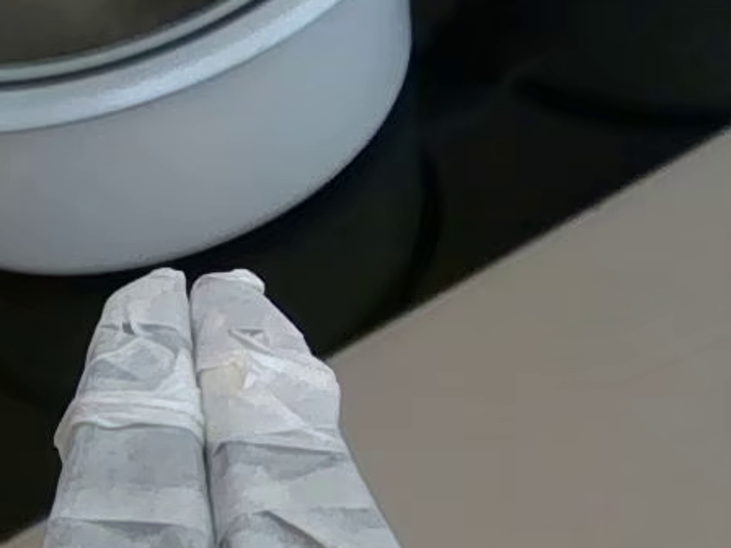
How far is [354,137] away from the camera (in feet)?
1.829

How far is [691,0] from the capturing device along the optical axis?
26.01 inches

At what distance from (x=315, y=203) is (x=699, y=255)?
182 mm

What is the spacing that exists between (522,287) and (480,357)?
0.045m

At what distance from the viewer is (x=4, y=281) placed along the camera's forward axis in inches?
22.03

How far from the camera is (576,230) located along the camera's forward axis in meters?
0.552

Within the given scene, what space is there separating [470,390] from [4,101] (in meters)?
0.241

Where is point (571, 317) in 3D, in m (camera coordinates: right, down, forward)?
(0.089, 0.021, 0.516)

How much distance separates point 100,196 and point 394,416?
0.555 feet

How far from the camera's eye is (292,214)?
0.575 metres

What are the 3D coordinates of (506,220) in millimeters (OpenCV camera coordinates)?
(65, -25, 557)

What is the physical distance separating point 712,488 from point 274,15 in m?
0.260

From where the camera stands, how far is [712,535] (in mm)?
435

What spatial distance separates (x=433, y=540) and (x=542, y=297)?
13.8 cm

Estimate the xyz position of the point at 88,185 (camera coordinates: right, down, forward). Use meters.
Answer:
(-0.128, -0.042, 0.488)

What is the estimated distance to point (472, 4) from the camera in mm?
684

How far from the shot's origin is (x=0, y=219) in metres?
0.503

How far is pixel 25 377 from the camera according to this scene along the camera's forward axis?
1.681 ft
